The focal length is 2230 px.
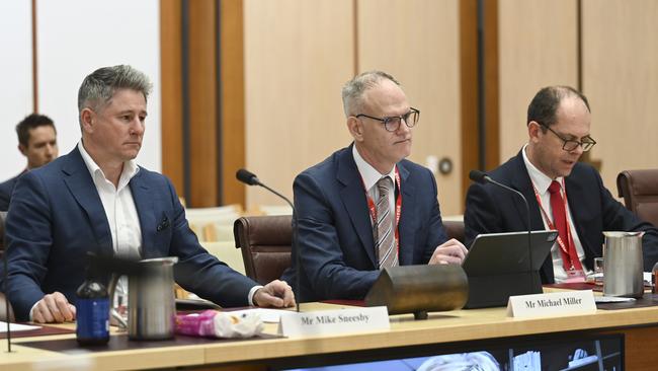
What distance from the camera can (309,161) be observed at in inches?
670

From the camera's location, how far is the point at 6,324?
17.5ft

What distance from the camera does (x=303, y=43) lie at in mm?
16859

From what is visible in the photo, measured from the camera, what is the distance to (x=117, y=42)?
15180 millimetres

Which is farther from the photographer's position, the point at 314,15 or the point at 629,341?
the point at 314,15

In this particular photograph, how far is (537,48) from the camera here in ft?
59.0

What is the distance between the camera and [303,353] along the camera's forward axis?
202 inches

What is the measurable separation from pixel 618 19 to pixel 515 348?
11921 millimetres

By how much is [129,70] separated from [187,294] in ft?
12.5

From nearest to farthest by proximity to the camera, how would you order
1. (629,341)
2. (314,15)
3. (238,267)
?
(629,341), (238,267), (314,15)

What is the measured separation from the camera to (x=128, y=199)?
7.37 metres

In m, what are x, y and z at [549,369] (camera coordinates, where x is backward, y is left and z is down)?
(-5.95, -0.59, 0.49)

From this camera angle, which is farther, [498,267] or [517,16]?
[517,16]

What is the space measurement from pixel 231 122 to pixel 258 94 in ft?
1.09

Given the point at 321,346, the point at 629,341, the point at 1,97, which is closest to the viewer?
the point at 321,346

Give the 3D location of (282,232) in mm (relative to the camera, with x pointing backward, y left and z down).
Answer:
(-8000, 165, 169)

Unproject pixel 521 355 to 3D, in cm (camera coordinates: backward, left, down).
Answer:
(-586, -51, 45)

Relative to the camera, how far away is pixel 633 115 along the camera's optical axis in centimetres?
1761

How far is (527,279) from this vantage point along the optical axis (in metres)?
6.65

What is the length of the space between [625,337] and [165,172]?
32.2 feet

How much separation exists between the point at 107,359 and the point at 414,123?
3588 millimetres

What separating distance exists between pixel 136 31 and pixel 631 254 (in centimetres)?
885

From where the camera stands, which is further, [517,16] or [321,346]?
[517,16]
